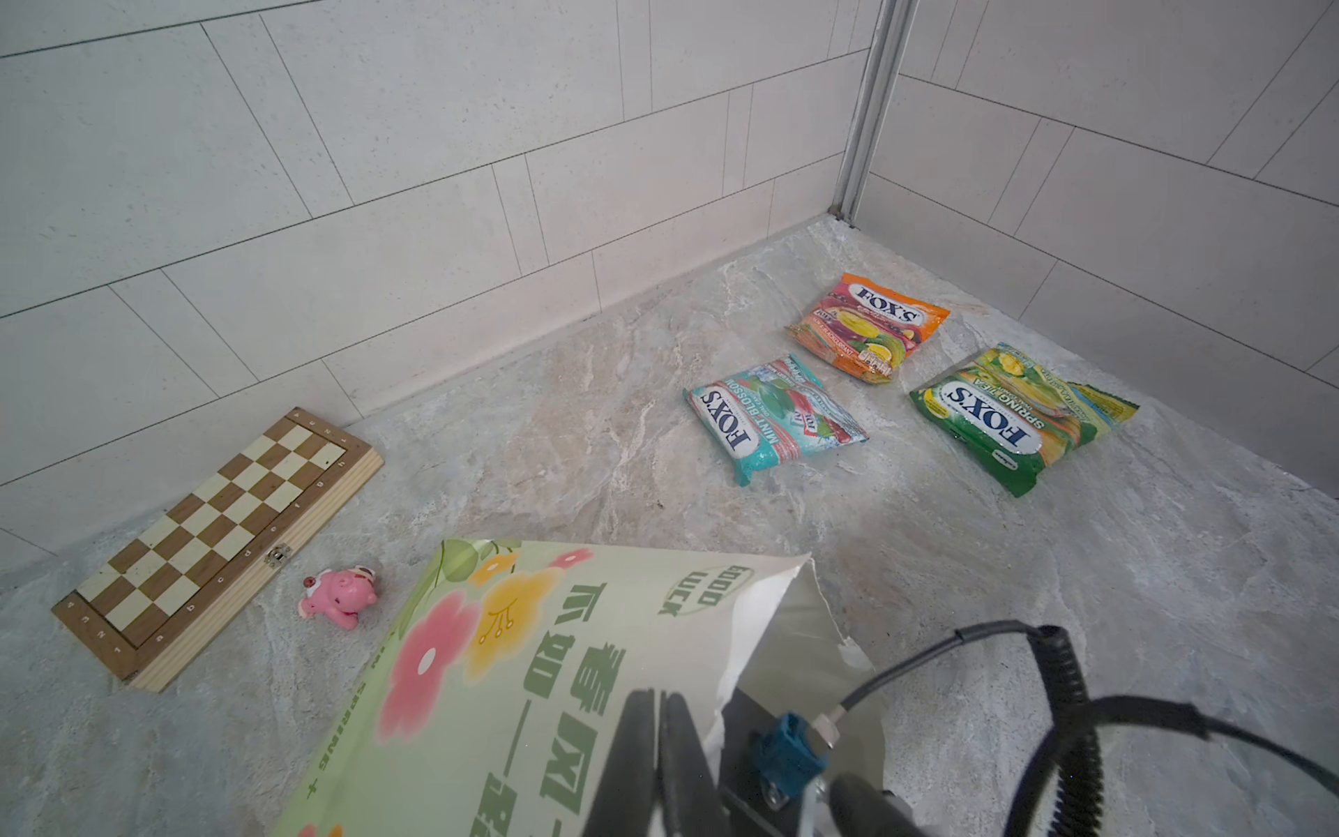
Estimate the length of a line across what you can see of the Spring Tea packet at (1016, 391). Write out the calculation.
Physical size ≈ 13.2 cm
Endpoints: (987, 351), (1063, 455)
Size in the image = sqrt((1063 - 987)^2 + (455 - 351)^2) = 129 px
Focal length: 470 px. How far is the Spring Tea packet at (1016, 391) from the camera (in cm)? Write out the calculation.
Distance = focal length * physical size / size in the image = 470 * 13.2 / 129 = 48.1 cm
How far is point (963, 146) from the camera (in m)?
0.62
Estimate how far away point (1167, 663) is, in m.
0.35
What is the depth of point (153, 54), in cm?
32.2
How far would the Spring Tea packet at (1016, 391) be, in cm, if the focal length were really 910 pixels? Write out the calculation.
Distance = focal length * physical size / size in the image = 910 * 13.2 / 129 = 93.1 cm
